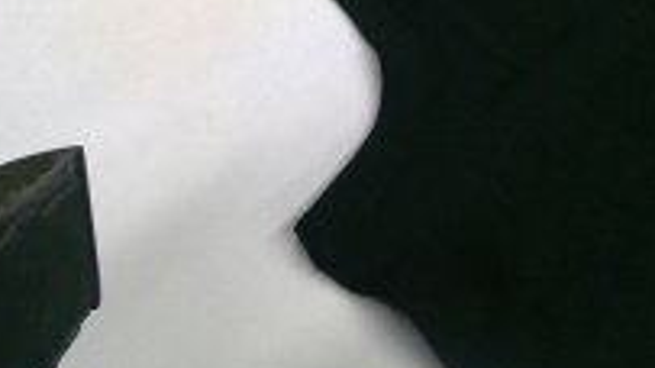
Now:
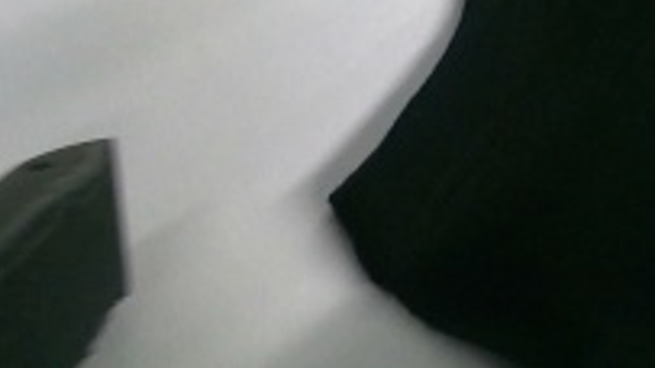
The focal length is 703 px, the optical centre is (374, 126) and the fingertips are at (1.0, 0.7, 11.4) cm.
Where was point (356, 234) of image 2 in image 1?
[309, 245]
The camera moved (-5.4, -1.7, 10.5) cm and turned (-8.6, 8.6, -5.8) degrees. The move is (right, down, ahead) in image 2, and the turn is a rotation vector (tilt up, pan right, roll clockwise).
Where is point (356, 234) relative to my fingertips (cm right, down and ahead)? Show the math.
Same point in image 1: (309, 245)
Lens distortion: small
Corrected for the turn = (309, 245) rotated by (8.6, -8.6, 5.8) degrees = (195, 127)
Shift in x = 195 - 356 = -161 px
Pixels from centre = 195 - 374 = -179 px
Depth = (focal length × move right - pixels from centre × move ahead) / shift = (703 × (-5.4) - (-179) × 10.5) / (-161) = (-3796.2 - (-1879.5)) / (-161) = -1916.7 / (-161) = 11.9 cm
Right of the camera = (x - centre x) × depth / focal length = (356 - 374) × 11.9 / 703 = -0.3 cm
Down from the camera = (y - centre y) × depth / focal length = (234 - 126) × 11.9 / 703 = 1.8 cm
From the fingertips = (right, down, depth) - fingertips = (-0.3, 1.8, 11.9) - (1.0, 0.7, 11.4) = (-1.3, 1.1, 0.5) cm
If I closed now, would that point be between the fingertips? maybe
